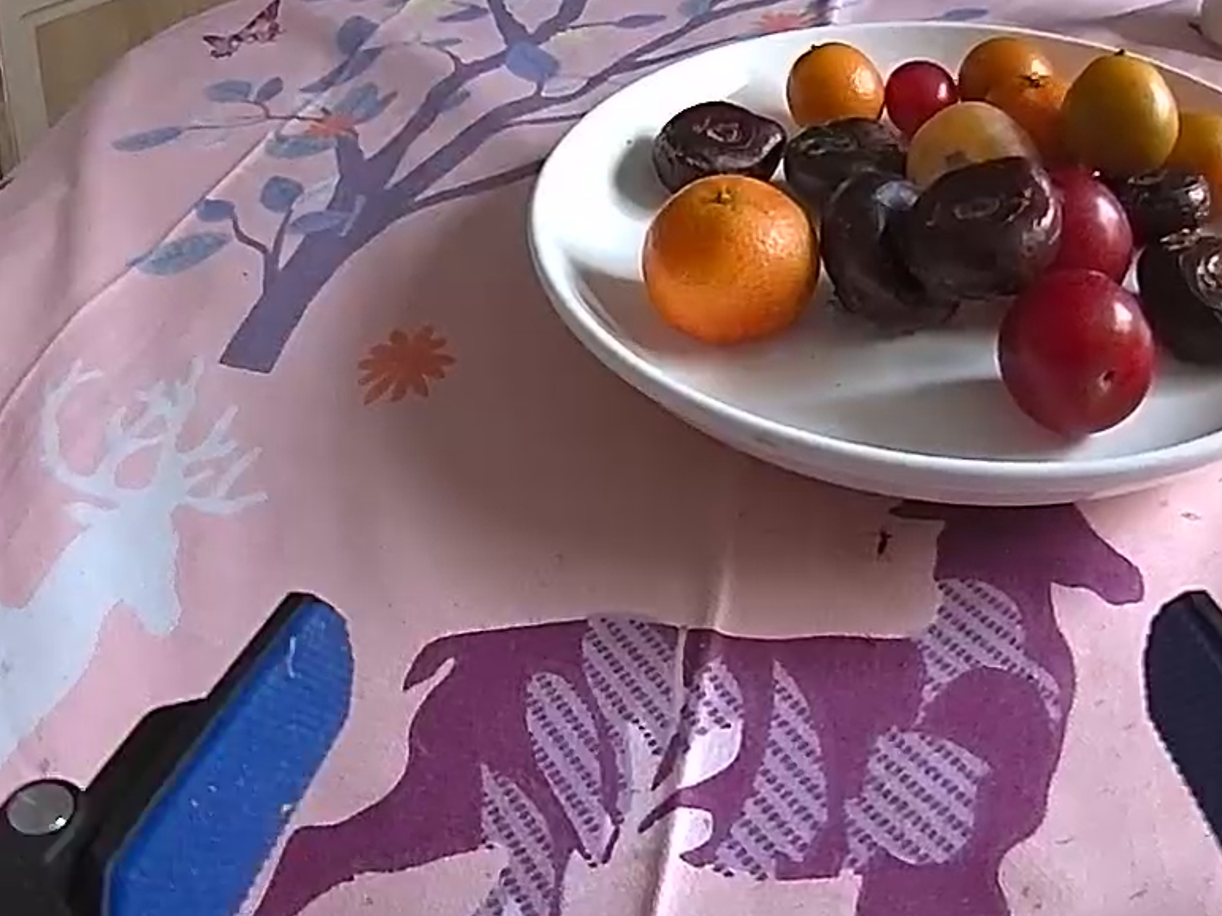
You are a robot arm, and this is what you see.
<question>3 inches of clearance, enough for the orange at pixel <728, 244>?</question>
<answer>yes</answer>
<question>Could you tell me how far apart the orange at pixel <728, 244> and the white plate at pixel <913, 416> really are?</question>
<answer>2.5 inches</answer>
